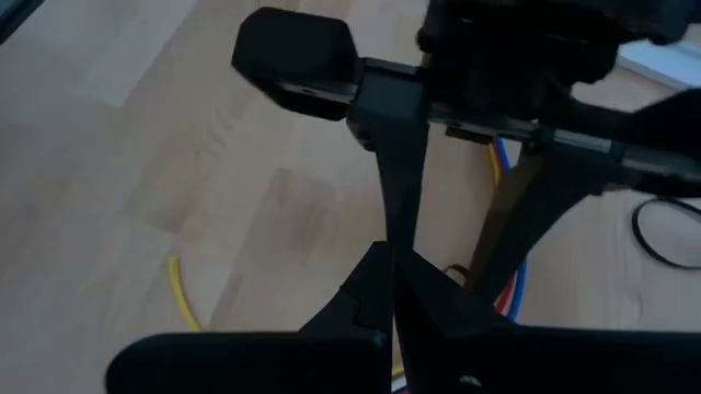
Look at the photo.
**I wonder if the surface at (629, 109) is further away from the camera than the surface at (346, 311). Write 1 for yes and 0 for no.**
1

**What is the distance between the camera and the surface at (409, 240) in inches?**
5.8 inches

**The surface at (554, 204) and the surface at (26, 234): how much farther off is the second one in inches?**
4.0 inches

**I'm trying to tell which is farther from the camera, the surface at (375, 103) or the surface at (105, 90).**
the surface at (105, 90)

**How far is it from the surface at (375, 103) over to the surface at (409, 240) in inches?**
2.2 inches

